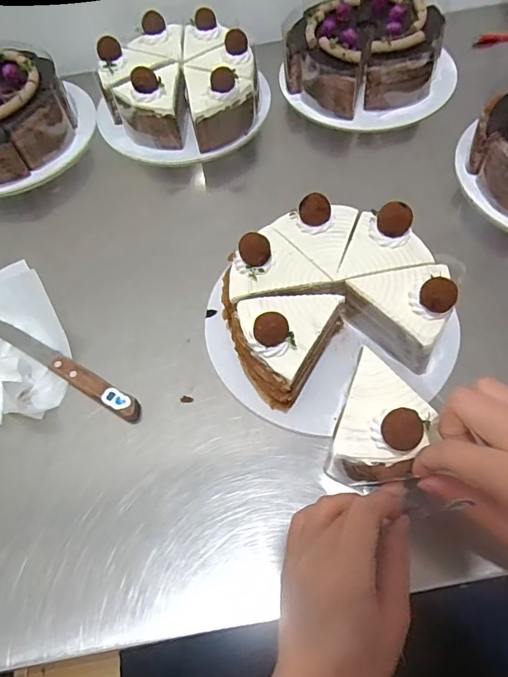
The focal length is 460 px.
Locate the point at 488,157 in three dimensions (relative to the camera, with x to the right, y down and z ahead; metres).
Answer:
(0.221, -0.171, 0.428)

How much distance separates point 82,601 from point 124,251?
324 millimetres

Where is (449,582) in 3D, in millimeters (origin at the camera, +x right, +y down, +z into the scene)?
(130, 163, 300)

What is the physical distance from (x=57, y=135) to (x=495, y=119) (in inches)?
18.03

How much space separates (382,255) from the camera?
361mm

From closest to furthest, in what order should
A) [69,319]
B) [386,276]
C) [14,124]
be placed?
[386,276], [69,319], [14,124]

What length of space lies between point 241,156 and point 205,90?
0.09 m

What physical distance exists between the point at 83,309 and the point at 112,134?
0.779 ft

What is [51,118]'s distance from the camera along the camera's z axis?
1.677 ft

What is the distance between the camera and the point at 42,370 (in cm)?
39.0

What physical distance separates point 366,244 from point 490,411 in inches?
7.00

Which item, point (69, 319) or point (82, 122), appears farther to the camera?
point (82, 122)

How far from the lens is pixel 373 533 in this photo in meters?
0.26

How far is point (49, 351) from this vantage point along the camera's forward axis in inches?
15.66

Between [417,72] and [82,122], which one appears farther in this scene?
[82,122]

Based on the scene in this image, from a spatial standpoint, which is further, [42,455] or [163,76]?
[163,76]

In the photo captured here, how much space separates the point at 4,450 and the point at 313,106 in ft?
1.56

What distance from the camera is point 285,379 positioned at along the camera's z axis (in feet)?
1.06

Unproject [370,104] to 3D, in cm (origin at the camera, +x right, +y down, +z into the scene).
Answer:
(13.1, -26.3, 51.3)

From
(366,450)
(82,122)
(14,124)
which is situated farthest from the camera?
(82,122)

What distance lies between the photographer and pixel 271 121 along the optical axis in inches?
22.17

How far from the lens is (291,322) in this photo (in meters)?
0.34

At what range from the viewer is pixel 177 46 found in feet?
1.72
